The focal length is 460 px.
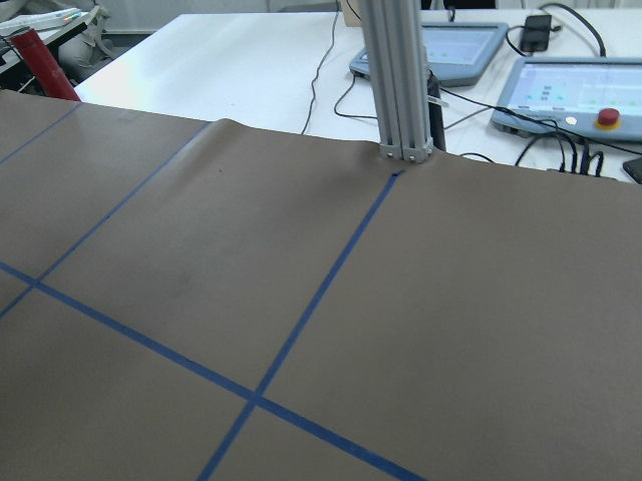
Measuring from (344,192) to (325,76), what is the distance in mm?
561

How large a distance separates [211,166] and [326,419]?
18.49 inches

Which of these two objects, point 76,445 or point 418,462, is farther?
point 76,445

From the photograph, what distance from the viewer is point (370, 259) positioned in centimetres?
53.9

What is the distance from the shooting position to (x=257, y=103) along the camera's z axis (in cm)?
107.8

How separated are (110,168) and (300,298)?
0.494 m

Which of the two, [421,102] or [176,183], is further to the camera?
[176,183]

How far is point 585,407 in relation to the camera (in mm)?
379

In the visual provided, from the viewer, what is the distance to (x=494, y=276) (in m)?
0.485

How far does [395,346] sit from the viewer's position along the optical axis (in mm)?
455

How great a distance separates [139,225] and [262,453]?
1.333ft

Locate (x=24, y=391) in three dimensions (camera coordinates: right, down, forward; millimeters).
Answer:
(-336, 172, 522)

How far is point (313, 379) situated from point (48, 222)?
546mm

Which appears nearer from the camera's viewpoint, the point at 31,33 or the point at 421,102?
the point at 421,102

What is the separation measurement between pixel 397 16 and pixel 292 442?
0.445 metres

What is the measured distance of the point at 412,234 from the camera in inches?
21.65

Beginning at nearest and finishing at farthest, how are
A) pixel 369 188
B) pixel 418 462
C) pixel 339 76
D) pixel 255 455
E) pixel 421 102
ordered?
1. pixel 418 462
2. pixel 255 455
3. pixel 421 102
4. pixel 369 188
5. pixel 339 76

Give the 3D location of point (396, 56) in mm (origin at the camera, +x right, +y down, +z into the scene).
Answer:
(86, -211, 535)

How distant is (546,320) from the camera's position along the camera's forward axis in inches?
17.27

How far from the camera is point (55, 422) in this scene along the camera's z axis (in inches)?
19.05

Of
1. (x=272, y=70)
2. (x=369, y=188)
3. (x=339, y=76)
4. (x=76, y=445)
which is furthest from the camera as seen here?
(x=272, y=70)

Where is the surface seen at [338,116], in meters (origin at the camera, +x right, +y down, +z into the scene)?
(0.034, -0.254, 0.963)

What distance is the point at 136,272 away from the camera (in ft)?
2.024
